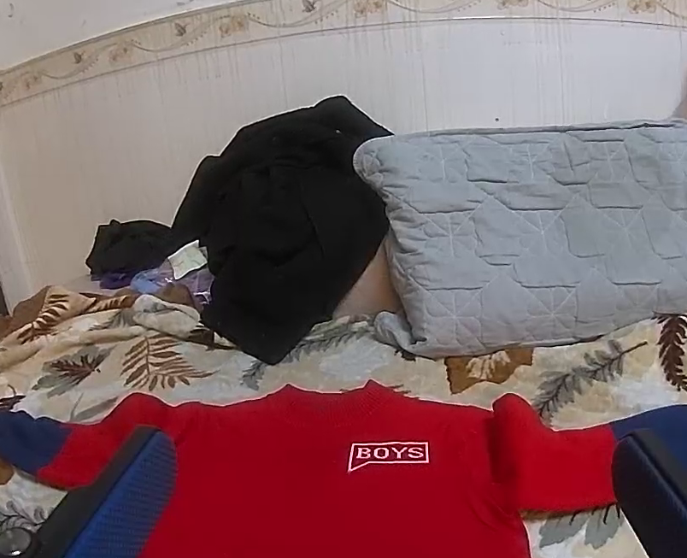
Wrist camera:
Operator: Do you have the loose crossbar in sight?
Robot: No
Operator: How far off is the spot at 574,295 from whoever took this picture? Use a full sentence.
Robot: The distance between the lens and the spot at 574,295 is 0.688 m.
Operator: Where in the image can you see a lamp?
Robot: I can't answer that: there isn't a lamp in the photo.
Operator: Give a pixel on a leaf-print blanket, and its distance along the optical axis in meters.
Robot: 638,382, 0.600 m
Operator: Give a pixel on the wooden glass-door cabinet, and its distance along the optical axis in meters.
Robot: This image doesn't seem to have a wooden glass-door cabinet in it.
